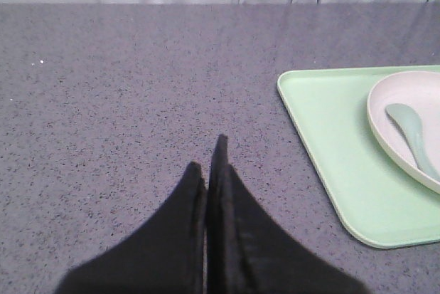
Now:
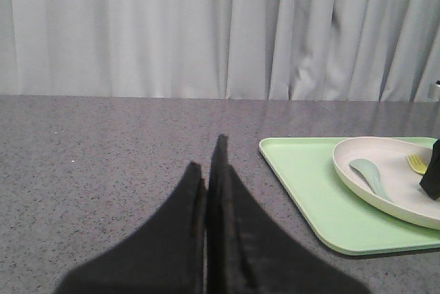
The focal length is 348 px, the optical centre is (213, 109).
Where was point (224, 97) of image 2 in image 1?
[238, 0]
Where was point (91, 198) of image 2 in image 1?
[75, 165]
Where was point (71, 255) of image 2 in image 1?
[52, 251]
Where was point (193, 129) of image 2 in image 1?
[198, 54]
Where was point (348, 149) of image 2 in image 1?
[387, 88]
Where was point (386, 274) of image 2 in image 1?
[417, 271]
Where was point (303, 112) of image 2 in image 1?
[333, 24]
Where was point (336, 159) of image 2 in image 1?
[371, 107]
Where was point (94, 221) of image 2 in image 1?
[78, 200]
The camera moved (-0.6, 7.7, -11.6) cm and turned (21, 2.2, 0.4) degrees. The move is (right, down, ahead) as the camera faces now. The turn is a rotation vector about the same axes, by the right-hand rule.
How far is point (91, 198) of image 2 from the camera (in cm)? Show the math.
Same point in image 1: (75, 165)
Lens distortion: small
Corrected for the turn = (75, 165) rotated by (-21, -2.2, -0.4) degrees = (39, 315)
Parallax in y = 315 - 198 = 117 px
Pixels from centre = 315 - 109 = 206 px
Depth = (focal length * move down - pixels from centre * move ahead) / parallax = (348 * 7.7 - 206 * (-11.6)) / 117 = (2679.6 - (-2389.6)) / 117 = 5069.2 / 117 = 43.3 cm
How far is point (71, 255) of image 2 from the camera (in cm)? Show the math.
Same point in image 1: (52, 251)
Lens distortion: small
Corrected for the turn = (52, 251) rotated by (-21, -2.2, -0.4) degrees = (-10, 444)
Parallax in y = 444 - 255 = 189 px
Pixels from centre = 444 - 109 = 335 px
Depth = (focal length * move down - pixels from centre * move ahead) / parallax = (348 * 7.7 - 335 * (-11.6)) / 189 = (2679.6 - (-3886)) / 189 = 6565.6 / 189 = 34.7 cm
